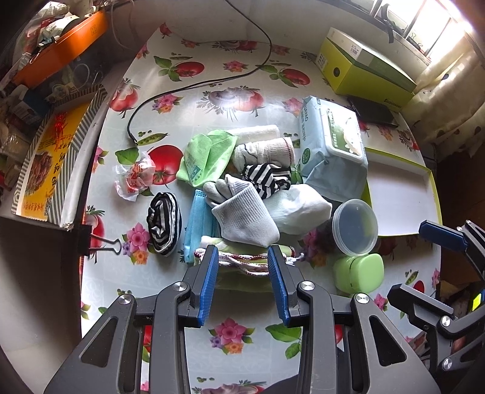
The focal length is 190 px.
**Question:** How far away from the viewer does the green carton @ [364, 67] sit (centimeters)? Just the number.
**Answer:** 25.4

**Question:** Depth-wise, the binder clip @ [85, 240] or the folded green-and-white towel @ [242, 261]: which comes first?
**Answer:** folded green-and-white towel

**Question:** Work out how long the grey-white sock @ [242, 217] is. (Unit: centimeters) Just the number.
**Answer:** 7.7

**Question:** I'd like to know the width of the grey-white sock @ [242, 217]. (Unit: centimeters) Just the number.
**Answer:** 5.1

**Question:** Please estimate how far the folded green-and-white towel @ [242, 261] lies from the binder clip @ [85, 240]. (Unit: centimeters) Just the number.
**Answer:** 25.1

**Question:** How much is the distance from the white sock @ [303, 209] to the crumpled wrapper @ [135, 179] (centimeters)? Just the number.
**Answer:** 22.3

